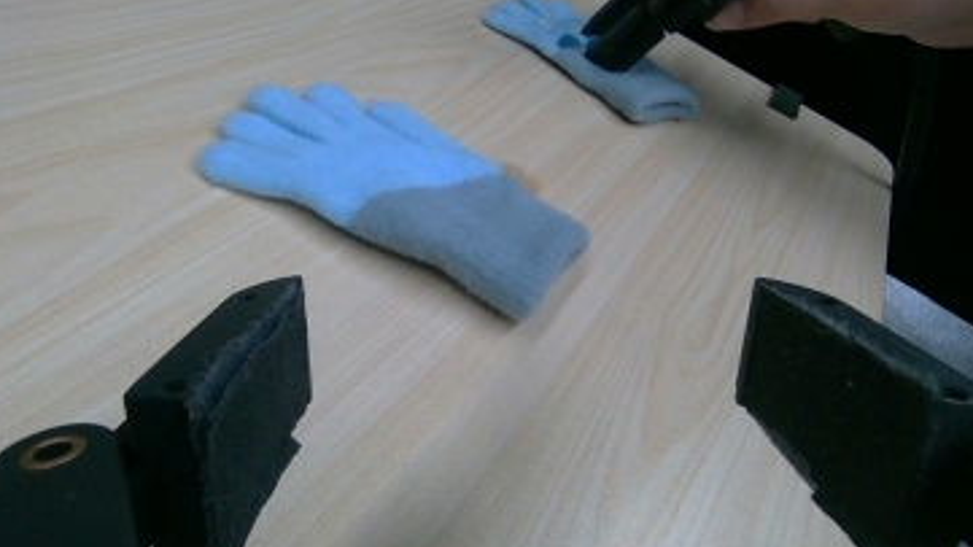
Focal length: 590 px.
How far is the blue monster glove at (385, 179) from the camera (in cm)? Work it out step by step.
Real size ≈ 12.9 cm
Edge pixels: (241, 114), (570, 263)
Size in the image = sqrt((570 - 241)^2 + (263 - 114)^2) = 361 px
Depth = focal length * real size / size in the image = 590 * 12.9 / 361 = 21.1 cm
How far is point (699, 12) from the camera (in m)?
0.284
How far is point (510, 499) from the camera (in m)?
0.152
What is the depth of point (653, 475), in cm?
17.0
